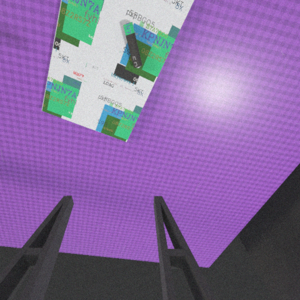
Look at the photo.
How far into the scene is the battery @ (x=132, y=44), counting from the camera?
19.9 cm

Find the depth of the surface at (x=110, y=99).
23.9 cm

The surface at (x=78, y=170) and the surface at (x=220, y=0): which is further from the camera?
The surface at (x=78, y=170)

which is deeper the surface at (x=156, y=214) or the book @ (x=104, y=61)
The book @ (x=104, y=61)

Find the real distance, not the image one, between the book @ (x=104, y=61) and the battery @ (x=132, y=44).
4.0 cm

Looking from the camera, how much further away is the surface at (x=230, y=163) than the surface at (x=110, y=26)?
13.2 cm

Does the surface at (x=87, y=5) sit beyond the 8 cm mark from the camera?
Yes

